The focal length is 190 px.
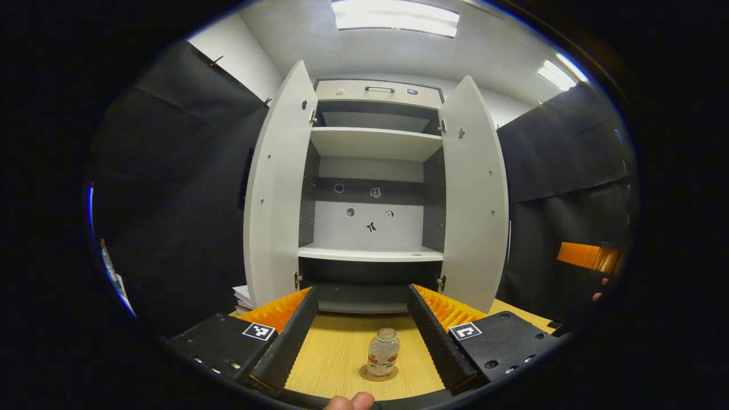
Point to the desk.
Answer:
(342, 353)

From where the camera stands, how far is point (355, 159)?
0.794m

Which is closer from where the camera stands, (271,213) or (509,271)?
(271,213)

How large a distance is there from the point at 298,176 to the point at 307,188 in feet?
0.518

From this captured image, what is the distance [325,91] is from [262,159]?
1.580ft

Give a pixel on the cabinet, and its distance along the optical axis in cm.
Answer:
(370, 188), 78.9 cm

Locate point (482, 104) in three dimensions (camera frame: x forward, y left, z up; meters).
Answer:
(0.303, -0.271, 0.281)

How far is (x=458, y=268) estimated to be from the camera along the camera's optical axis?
0.434 m

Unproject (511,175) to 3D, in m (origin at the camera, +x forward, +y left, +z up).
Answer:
(0.956, -0.978, 0.259)

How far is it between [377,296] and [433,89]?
961mm

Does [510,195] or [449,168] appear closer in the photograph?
[449,168]

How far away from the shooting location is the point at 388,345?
0.294 metres

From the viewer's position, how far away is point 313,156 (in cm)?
67.0

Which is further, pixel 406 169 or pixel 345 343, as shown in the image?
pixel 406 169

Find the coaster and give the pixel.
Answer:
(391,376)

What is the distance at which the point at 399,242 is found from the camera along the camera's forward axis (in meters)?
0.782

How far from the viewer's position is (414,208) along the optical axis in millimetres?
793

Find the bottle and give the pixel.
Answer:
(383,353)

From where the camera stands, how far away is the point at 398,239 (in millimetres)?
782

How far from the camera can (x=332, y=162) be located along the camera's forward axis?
2.586 feet

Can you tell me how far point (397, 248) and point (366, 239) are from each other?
0.475ft
